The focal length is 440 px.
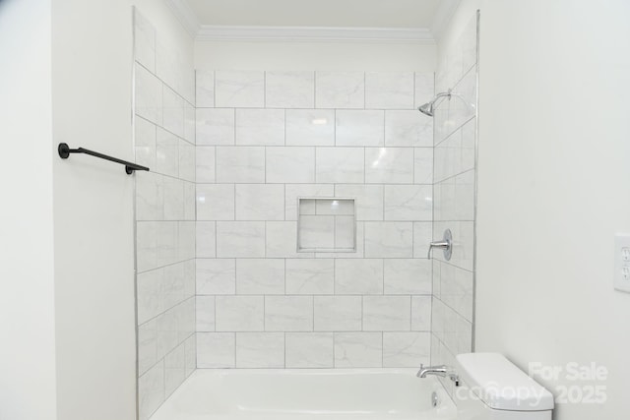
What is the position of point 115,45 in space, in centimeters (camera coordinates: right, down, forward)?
(-82, -68, 182)

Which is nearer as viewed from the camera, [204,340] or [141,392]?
[141,392]

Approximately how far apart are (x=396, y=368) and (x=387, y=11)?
228 centimetres

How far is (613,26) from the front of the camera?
1052 millimetres

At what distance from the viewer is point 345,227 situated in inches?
118

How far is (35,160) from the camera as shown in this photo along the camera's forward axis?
136 cm

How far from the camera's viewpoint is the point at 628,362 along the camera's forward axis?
100 centimetres

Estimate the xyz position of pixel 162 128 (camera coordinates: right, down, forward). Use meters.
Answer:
(-0.81, -0.43, 2.33)

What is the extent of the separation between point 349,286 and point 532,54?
6.10 feet

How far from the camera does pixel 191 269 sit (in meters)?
2.85

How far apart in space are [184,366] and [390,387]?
1320 millimetres

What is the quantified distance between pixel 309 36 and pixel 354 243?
140 centimetres

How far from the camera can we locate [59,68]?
1.42m

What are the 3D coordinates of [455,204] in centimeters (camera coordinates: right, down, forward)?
(76, -3, 238)

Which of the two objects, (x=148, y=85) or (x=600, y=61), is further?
(x=148, y=85)

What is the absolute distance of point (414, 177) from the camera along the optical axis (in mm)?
2930

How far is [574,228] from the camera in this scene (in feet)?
3.99

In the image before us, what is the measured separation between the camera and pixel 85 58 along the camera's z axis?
1.58 m

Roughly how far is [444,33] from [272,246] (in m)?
1.73

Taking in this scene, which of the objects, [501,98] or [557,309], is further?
[501,98]

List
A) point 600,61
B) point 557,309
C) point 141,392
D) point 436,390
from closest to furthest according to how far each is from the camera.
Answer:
point 600,61 < point 557,309 < point 141,392 < point 436,390

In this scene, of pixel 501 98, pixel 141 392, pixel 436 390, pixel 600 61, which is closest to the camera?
pixel 600 61

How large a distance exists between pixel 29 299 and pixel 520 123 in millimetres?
1740
